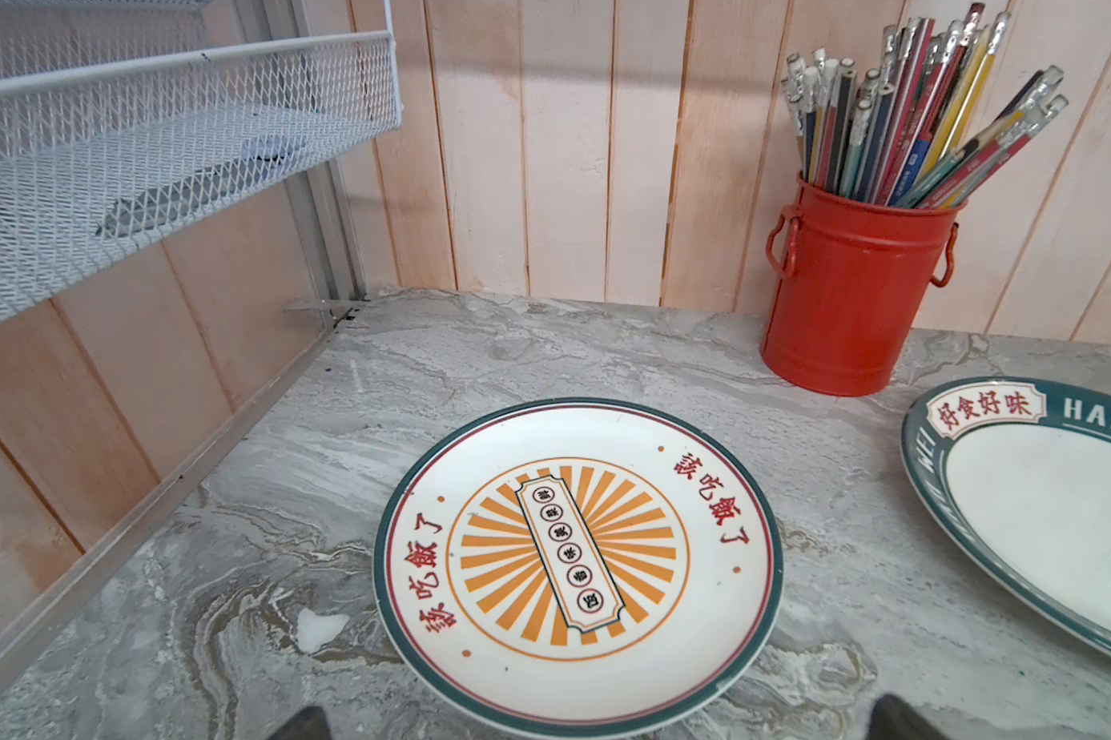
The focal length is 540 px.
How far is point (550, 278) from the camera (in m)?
0.478
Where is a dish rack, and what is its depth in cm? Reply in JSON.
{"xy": [40, 149], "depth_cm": 16.2}
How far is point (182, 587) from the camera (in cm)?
23.8
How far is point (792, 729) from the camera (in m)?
0.200
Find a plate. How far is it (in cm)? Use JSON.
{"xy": [579, 539], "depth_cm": 26.0}
